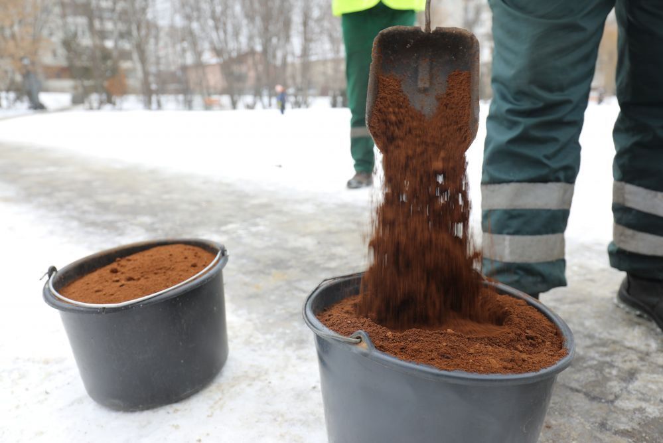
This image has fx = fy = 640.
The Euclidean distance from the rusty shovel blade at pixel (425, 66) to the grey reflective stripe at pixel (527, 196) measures 30 cm.
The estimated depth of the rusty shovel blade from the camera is 101 cm.
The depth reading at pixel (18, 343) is 124 cm.
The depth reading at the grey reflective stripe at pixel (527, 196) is 113 cm.
